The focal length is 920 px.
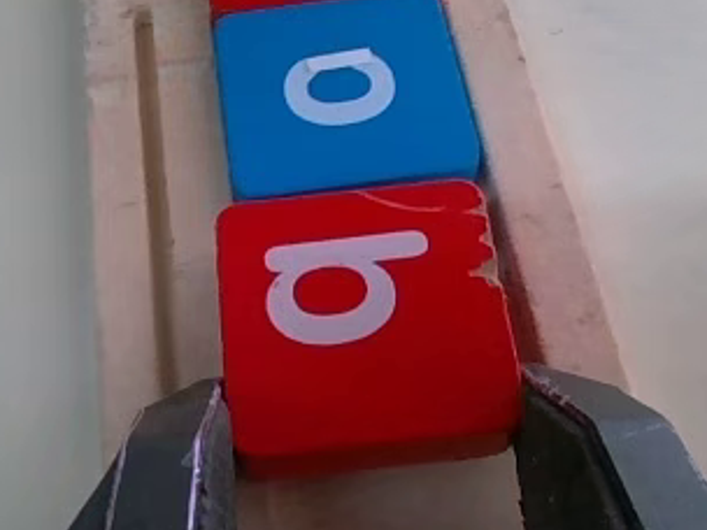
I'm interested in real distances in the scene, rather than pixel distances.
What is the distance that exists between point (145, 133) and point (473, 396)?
0.061m

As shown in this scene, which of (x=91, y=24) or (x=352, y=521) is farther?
(x=91, y=24)

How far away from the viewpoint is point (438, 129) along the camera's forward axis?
119mm

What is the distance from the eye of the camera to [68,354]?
0.114 meters

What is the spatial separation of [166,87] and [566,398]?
0.074 meters

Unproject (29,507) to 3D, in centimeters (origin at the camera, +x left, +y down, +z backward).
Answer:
(3.8, 2.9, -10.4)

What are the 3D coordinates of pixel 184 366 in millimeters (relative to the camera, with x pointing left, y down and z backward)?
(20, 12, -109)

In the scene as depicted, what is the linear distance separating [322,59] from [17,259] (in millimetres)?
49

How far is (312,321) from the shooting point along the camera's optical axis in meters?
0.097

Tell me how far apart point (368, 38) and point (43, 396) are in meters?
0.063

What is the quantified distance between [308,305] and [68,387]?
1.39 inches

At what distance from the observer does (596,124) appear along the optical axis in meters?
0.131

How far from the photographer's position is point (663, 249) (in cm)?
12.1

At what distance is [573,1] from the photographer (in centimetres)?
14.3

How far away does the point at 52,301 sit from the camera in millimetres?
118

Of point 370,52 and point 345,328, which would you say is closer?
point 345,328

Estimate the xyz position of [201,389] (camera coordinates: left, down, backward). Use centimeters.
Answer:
(1.6, 1.3, -9.3)

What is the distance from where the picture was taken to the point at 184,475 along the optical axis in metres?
0.075

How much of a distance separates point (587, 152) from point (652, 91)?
1.4cm

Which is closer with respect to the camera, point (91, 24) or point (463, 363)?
point (463, 363)

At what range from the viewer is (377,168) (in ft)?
0.381
